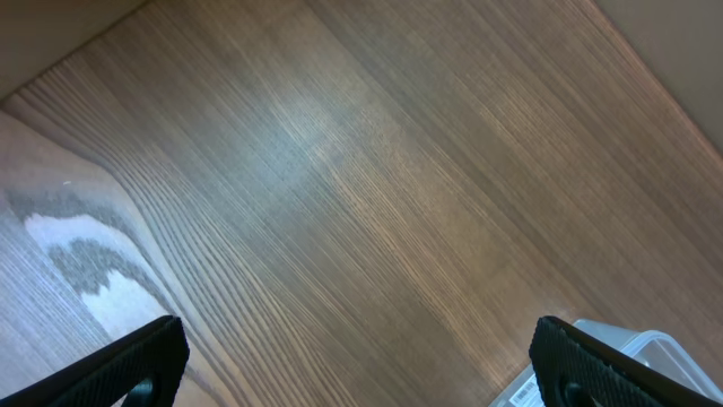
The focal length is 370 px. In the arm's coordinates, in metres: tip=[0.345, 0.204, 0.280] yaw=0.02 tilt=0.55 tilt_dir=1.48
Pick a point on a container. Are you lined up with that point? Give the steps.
Container: pixel (649, 346)
Going straight down, the gripper lands at: (342, 262)
Gap right in the picture ≈ 0.263 m
Gap up in the picture ≈ -0.066 m
Picture right, in the arm's axes = (cos(yaw), sin(yaw)) = (cos(0.02), sin(0.02)) = (1.000, 0.020)
Picture up, in the arm's axes = (-sin(yaw), cos(yaw)) = (-0.020, 1.000)
Move = gap right × picture right + gap up × picture up = 0.263 × (1.000, 0.020) + (-0.066) × (-0.020, 1.000) = (0.264, -0.061) m
Goal = tip + move = (0.345, 0.204) + (0.264, -0.061) = (0.609, 0.143) m
Length of the move = √(0.264² + (-0.061)²) = 0.271 m
Lined up (within 0.02 m)? 0.271 ≥ 0.02, so no
